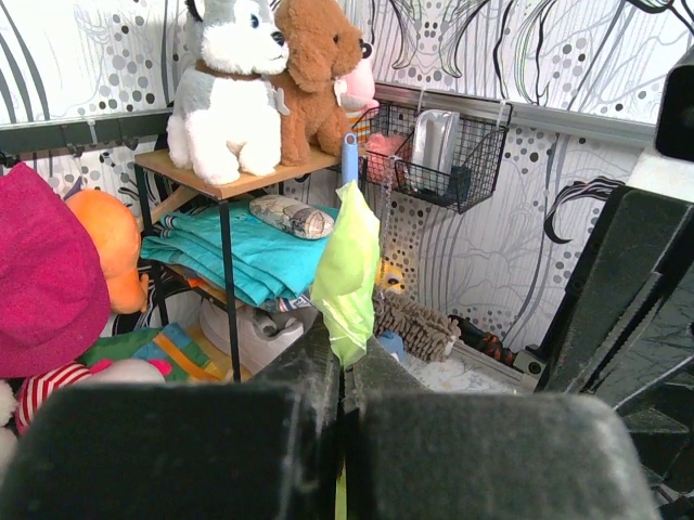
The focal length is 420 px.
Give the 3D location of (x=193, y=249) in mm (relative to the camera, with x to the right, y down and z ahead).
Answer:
(-221, -24, 608)

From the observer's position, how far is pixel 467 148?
0.74 metres

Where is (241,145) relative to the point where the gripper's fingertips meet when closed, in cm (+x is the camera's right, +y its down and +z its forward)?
(-13.1, -16.8, 38.1)

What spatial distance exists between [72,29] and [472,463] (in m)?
0.66

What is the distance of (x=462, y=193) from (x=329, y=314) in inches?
25.39

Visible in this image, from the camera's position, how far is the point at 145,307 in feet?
2.34

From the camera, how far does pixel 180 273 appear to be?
0.63m

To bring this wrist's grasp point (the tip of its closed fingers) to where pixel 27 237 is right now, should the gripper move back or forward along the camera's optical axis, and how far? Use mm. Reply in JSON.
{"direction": "forward", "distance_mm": 275}

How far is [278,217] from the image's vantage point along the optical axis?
0.65 meters

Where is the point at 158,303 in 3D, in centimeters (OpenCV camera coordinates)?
(-32.7, 6.5, 73.1)

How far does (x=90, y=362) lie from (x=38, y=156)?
29.7cm

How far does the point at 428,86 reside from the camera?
79.1 cm

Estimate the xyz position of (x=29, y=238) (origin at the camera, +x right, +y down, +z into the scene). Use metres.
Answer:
(-0.325, -0.028, 0.427)

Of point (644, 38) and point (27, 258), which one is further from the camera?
point (644, 38)

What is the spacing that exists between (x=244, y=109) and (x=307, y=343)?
0.47m

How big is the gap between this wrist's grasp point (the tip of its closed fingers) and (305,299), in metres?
0.46

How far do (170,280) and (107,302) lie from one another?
0.580ft

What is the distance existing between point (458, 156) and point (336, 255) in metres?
0.70

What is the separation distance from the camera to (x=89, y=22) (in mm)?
521

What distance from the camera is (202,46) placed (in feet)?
1.51

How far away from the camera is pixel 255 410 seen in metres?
0.03

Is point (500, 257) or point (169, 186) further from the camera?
point (500, 257)

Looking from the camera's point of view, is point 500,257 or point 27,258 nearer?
point 27,258

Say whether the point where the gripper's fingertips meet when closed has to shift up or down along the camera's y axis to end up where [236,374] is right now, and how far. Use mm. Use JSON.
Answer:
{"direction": "down", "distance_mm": 150}

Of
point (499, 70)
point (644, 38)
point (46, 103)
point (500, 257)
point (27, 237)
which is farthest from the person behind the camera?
point (500, 257)

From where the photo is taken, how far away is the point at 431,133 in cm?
66.8

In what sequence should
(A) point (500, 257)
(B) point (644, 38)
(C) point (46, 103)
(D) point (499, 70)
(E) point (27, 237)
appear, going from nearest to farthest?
(E) point (27, 237) < (C) point (46, 103) < (B) point (644, 38) < (D) point (499, 70) < (A) point (500, 257)
